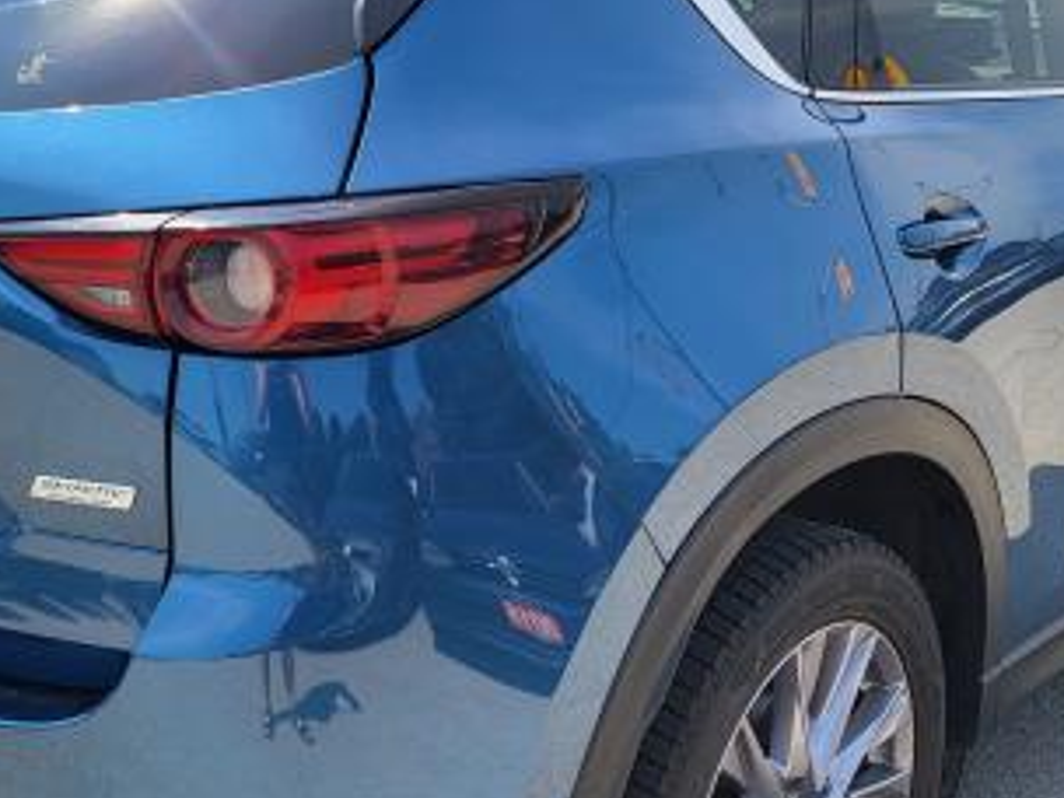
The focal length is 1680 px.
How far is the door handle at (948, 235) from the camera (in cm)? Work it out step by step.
Endpoints: (904, 254), (980, 211)
True size ≈ 10.2 cm
Size in the image = sqrt((980 - 904)^2 + (254 - 211)^2) = 87 px
Distance = focal length * true size / size in the image = 1680 * 10.2 / 87 = 197.0 cm
